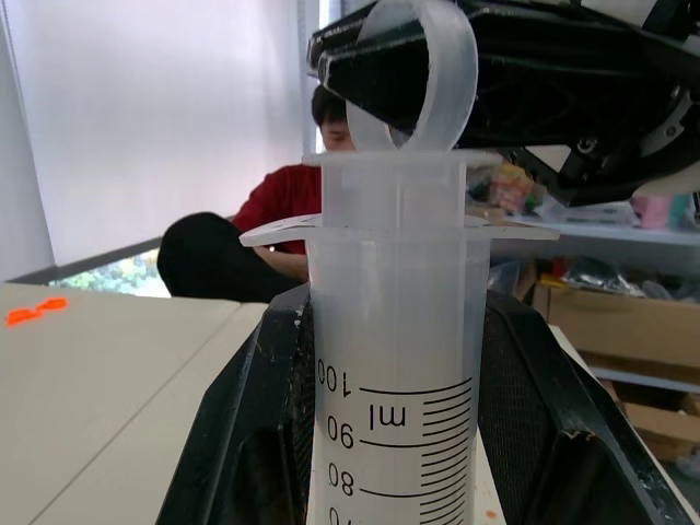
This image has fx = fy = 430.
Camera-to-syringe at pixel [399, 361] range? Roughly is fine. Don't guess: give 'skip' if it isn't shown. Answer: around 3 in
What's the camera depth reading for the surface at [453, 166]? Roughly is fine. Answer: around 3 in
